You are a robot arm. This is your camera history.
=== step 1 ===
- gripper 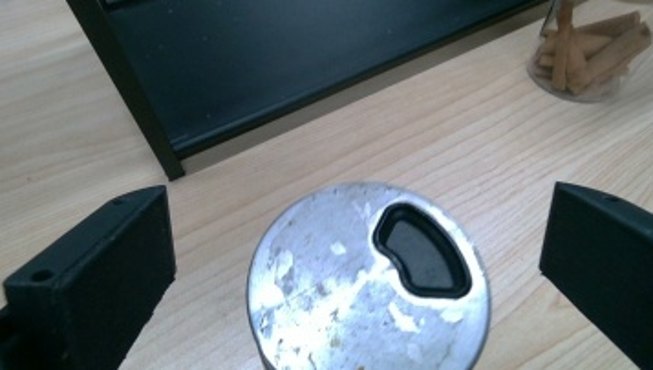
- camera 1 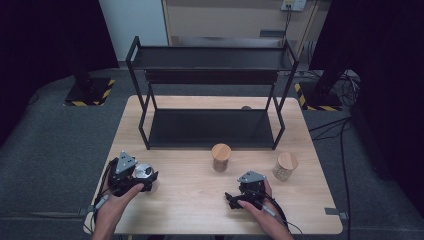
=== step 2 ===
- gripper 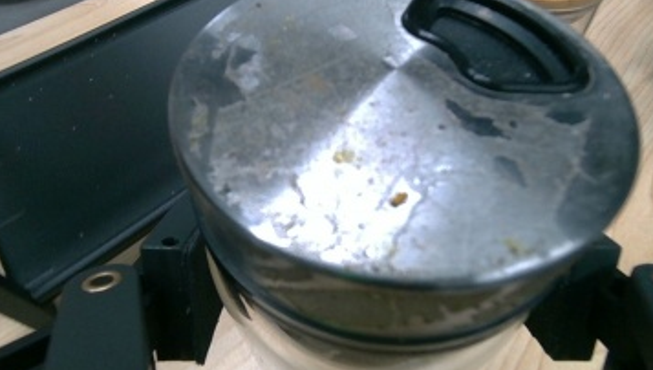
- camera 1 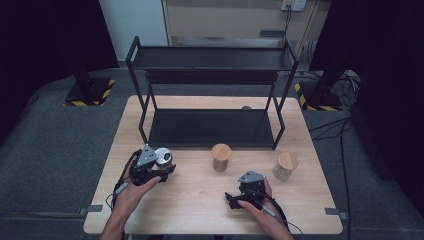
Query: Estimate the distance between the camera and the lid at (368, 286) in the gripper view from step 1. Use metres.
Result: The lid at (368, 286) in the gripper view from step 1 is at a depth of 0.083 m.
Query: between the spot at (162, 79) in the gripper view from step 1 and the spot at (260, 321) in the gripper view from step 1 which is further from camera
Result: Out of the spot at (162, 79) in the gripper view from step 1 and the spot at (260, 321) in the gripper view from step 1, the one further from the camera is the spot at (162, 79) in the gripper view from step 1.
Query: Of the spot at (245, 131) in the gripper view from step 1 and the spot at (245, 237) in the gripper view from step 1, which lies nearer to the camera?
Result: Of the spot at (245, 131) in the gripper view from step 1 and the spot at (245, 237) in the gripper view from step 1, the lower depth value goes to the spot at (245, 237) in the gripper view from step 1.
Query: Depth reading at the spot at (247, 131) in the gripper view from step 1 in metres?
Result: The distance between the lens and the spot at (247, 131) in the gripper view from step 1 is 0.238 m.
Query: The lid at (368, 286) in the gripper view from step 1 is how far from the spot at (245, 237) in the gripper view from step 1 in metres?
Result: Measured point to point, the spot at (245, 237) in the gripper view from step 1 and the lid at (368, 286) in the gripper view from step 1 are 0.120 m apart.
